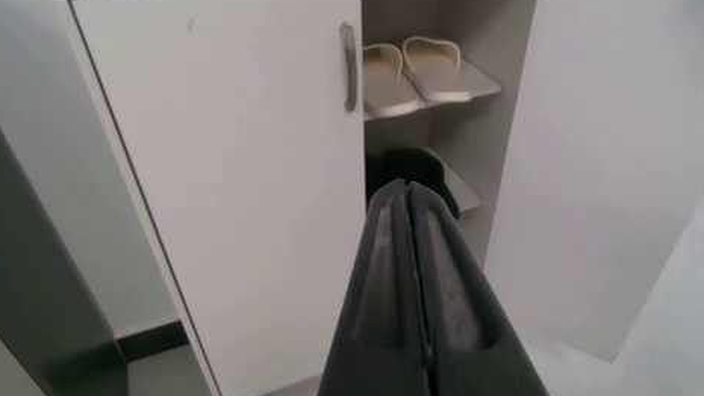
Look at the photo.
[request] Tell which is farther away: point (674, 213) or point (140, 136).
[A] point (140, 136) [B] point (674, 213)
[reply] [B]
[request] How far is the white slippers at (430, 76) located from point (232, 95)?
[A] 62.4 centimetres [B] 31.1 centimetres
[reply] [B]
[request] Quick one: depth of point (447, 50)?
[A] 38.6 centimetres [B] 72.9 centimetres
[reply] [B]
[request] Along the viewing direction, how far away is point (202, 85)?
[A] 12.9 centimetres [B] 96.1 centimetres [C] 25.1 centimetres [D] 49.1 centimetres
[reply] [D]
[request] How far into the scene is point (76, 100), counting from the camera?
[A] 473.5 centimetres [B] 251.5 centimetres [C] 70.9 centimetres [D] 133.5 centimetres
[reply] [C]
[request] whats closer to the camera the white slippers at (430, 76) or point (232, 95)
[A] the white slippers at (430, 76) [B] point (232, 95)
[reply] [B]
